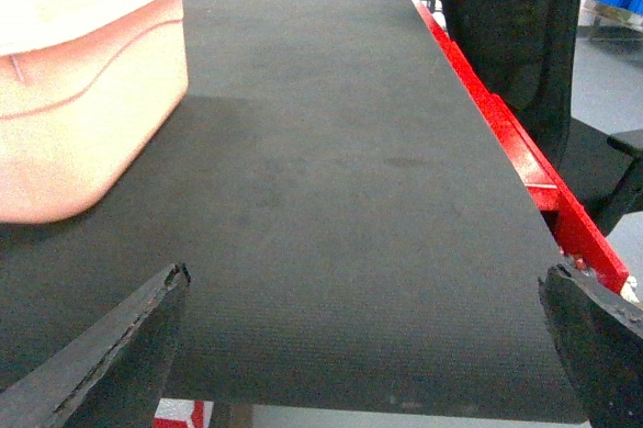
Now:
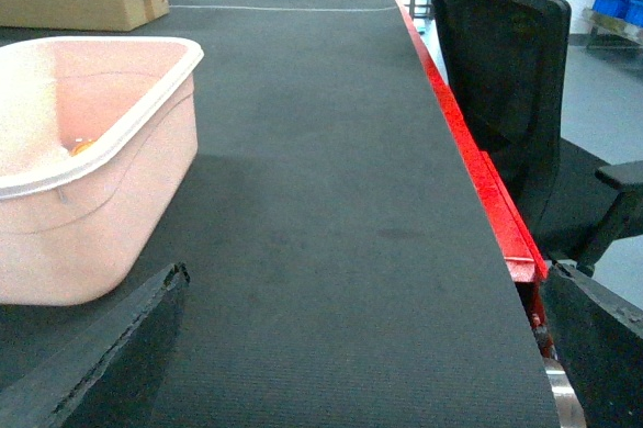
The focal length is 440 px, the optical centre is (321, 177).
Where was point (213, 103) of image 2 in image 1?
[207, 56]
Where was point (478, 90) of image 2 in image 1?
[484, 57]
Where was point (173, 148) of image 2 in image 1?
[160, 72]
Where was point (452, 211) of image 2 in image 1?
[464, 144]
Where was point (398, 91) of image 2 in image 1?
[402, 47]
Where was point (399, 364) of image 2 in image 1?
[410, 281]
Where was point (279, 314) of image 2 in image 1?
[273, 234]
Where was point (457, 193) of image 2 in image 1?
[468, 129]
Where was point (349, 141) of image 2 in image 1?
[351, 86]
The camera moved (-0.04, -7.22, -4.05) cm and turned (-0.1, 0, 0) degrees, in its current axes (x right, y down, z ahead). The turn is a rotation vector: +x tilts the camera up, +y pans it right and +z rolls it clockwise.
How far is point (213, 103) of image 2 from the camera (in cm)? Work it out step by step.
Match in image 1: (207, 56)
Lens distortion: small
With the camera's turn undone = (207, 56) rotated by (0.1, 0, 0) degrees = (207, 55)
Parallax in y = 55 - 103 = -48 px
Pixels from centre = 55 - 177 = -122 px
Depth = (focal length × move down - pixels from centre × move ahead) / parallax = (440 × (-7.22) - (-122) × (-4.05)) / (-48) = (-3176.8 - 494.1) / (-48) = -3670.9 / (-48) = 76.5 cm
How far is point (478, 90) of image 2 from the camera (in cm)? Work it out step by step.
Match in image 1: (484, 57)
Lens distortion: small
With the camera's turn undone = (484, 57) rotated by (0.1, 0, 0) degrees = (484, 56)
Parallax in y = 56 - 90 = -34 px
Pixels from centre = 56 - 177 = -121 px
Depth = (focal length × move down - pixels from centre × move ahead) / parallax = (440 × (-7.22) - (-121) × (-4.05)) / (-34) = (-3176.8 - 490.05) / (-34) = -3666.85 / (-34) = 107.8 cm
